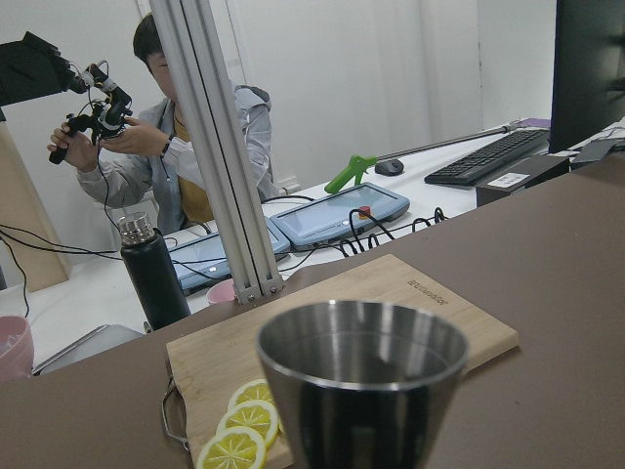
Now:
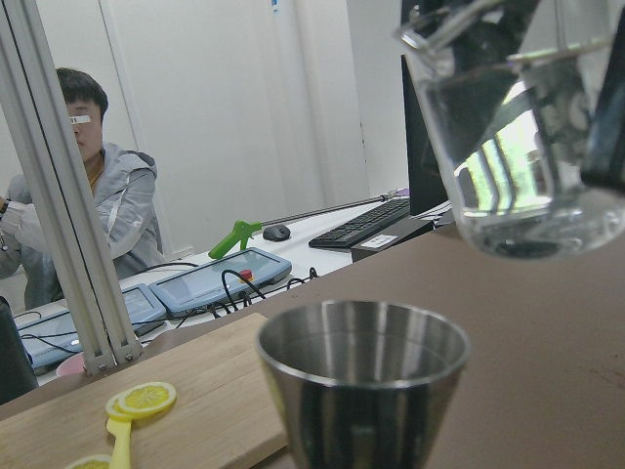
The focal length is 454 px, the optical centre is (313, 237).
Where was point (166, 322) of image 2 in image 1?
[290, 255]
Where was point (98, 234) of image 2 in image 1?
[247, 176]
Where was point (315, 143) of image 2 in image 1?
[425, 66]
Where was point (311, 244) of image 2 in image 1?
[427, 180]
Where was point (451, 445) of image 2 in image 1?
[614, 406]
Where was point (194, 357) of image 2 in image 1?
[336, 294]
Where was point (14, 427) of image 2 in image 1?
[187, 346]
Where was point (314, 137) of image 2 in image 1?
[425, 60]
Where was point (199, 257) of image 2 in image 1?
[314, 190]
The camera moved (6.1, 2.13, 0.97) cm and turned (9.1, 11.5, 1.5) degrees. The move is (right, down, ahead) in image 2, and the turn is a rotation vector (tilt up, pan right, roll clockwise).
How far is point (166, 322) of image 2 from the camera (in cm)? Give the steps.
Same point in image 1: (290, 255)
Lens distortion: small
With the camera's turn undone = (290, 255) rotated by (-9.1, -11.5, -1.5) degrees = (196, 332)
Parallax in x = 196 - 166 = 30 px
Pixels from centre = 196 - 313 = -117 px
Depth = (focal length × move right - pixels from centre × move ahead) / parallax = (454 × 6.1 - (-117) × 0.97) / 30 = (2769.4 - (-113.49)) / 30 = 2882.89 / 30 = 96.1 cm
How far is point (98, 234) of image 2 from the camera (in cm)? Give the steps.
Same point in image 1: (247, 176)
Lens distortion: small
With the camera's turn undone = (247, 176) rotated by (-9.1, -11.5, -1.5) degrees = (150, 251)
Parallax in x = 150 - 98 = 52 px
Pixels from centre = 150 - 313 = -163 px
Depth = (focal length × move right - pixels from centre × move ahead) / parallax = (454 × 6.1 - (-163) × 0.97) / 52 = (2769.4 - (-158.11)) / 52 = 2927.51 / 52 = 56.3 cm
